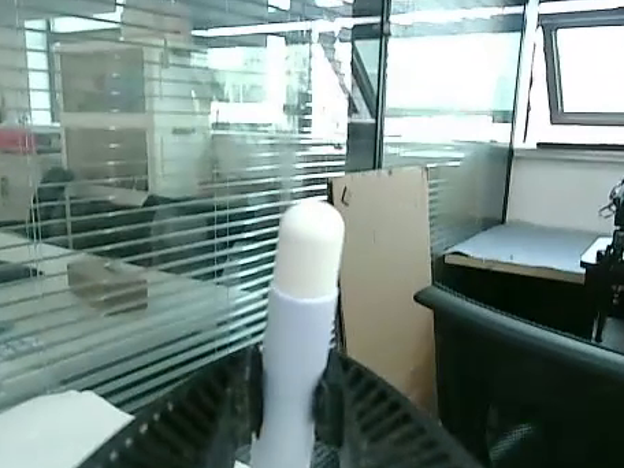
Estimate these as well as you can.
Input: From where this photo was taken, how far away is pixel <491, 13>?
[A] 2962 millimetres [B] 1596 millimetres [C] 860 millimetres
Output: B
Input: Depth reading at pixel <334, 114>?
[A] 2236 millimetres [B] 1122 millimetres
Output: B
Input: What's farther from the viewpoint: pixel <578, 285> or pixel <92, 40>?
[A] pixel <92, 40> [B] pixel <578, 285>
Output: B
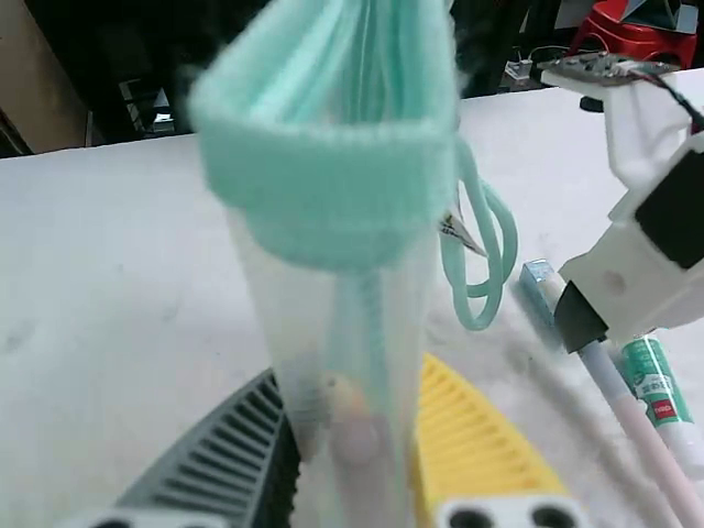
Input: From where this photo was taken, how far away is pixel <589, 196>?
[A] 2451 millimetres [B] 707 millimetres [C] 380 millimetres [D] 1317 millimetres
Output: C
Input: Depth reading at pixel <238, 338>?
[A] 289 millimetres [B] 147 millimetres [C] 74 millimetres [D] 571 millimetres
Output: A
Input: What's farther from the viewpoint: pixel <190, 76> or pixel <185, 384>?
[A] pixel <190, 76> [B] pixel <185, 384>
Output: A
